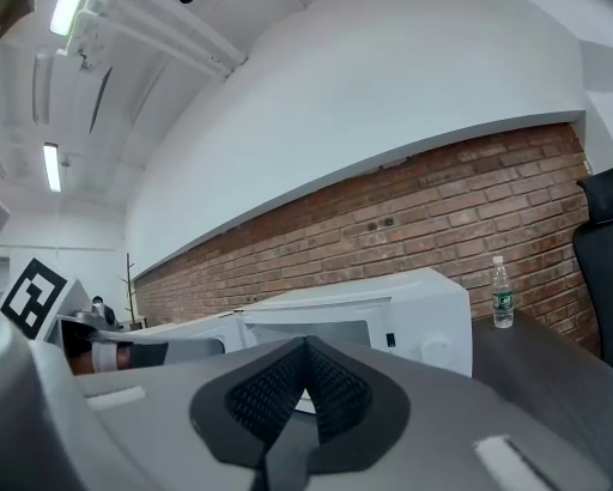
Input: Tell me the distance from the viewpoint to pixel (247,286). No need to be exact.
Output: approx. 42in
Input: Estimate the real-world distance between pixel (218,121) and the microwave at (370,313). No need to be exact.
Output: approx. 60in
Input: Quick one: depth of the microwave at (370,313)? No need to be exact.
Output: approx. 10in
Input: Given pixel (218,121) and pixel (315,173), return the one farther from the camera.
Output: pixel (218,121)
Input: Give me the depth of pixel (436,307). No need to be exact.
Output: approx. 7in
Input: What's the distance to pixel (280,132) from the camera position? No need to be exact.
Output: approx. 32in
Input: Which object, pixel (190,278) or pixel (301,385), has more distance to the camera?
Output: pixel (190,278)
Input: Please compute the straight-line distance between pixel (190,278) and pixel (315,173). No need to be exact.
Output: approx. 55in
